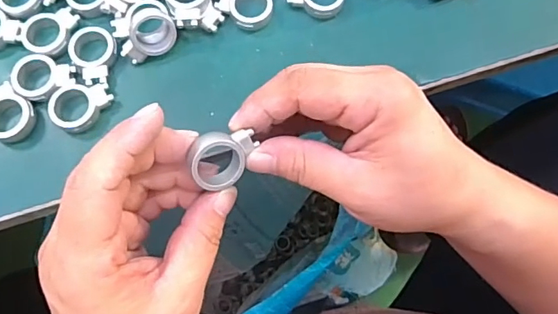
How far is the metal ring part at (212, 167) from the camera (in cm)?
21.8
